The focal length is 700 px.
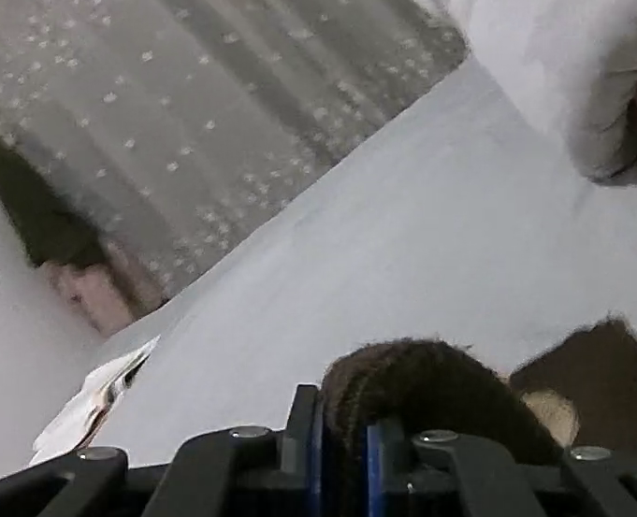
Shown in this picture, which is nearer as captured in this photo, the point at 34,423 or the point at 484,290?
the point at 484,290

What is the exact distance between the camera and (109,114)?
8.588 feet

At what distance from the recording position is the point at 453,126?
1.041m

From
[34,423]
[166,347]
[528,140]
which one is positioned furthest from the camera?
[34,423]

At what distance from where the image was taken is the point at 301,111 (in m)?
2.464

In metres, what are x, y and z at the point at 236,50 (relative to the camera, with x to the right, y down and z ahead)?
(-0.300, -0.744, 2.420)

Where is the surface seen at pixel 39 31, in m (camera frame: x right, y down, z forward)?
(-1.125, -0.901, 2.534)

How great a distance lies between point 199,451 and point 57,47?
2801 millimetres

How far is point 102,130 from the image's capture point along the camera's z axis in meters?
2.654

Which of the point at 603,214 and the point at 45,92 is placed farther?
the point at 45,92

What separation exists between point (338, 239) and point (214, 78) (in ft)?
5.312

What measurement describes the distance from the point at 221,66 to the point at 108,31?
1.574 feet

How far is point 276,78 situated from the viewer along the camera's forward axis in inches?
95.54

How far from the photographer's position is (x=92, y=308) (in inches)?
104.14

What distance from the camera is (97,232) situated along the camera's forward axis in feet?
8.688

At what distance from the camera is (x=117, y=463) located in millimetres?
88

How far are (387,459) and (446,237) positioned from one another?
635mm

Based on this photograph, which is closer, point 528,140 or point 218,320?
point 528,140

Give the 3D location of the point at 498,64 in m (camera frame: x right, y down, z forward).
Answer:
(0.157, -0.172, 0.584)

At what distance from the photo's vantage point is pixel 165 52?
2473 millimetres

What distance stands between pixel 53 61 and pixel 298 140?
3.470 feet

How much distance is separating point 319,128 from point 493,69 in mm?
1906

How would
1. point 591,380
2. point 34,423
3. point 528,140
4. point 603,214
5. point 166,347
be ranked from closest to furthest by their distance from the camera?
point 591,380 → point 603,214 → point 528,140 → point 166,347 → point 34,423
